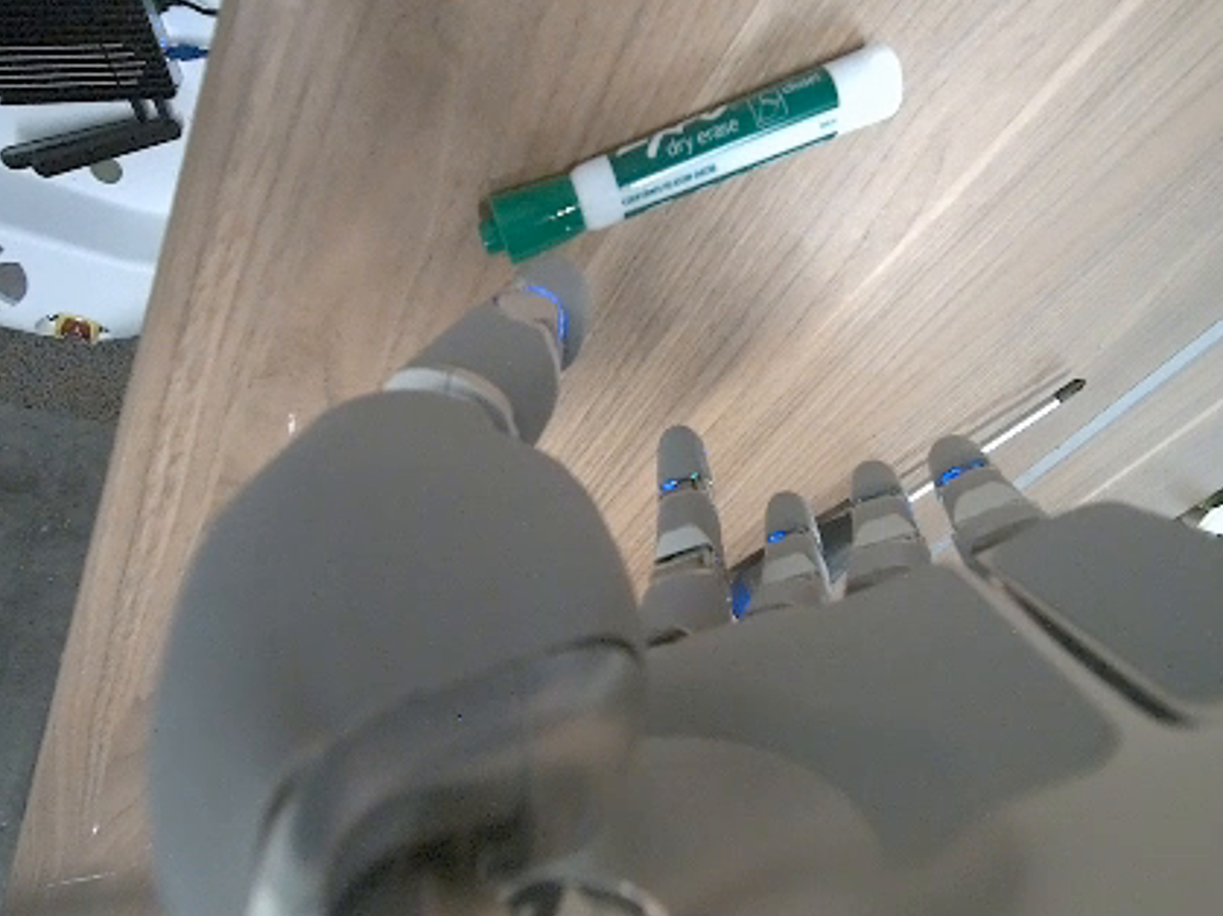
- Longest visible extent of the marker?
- 0.123 metres
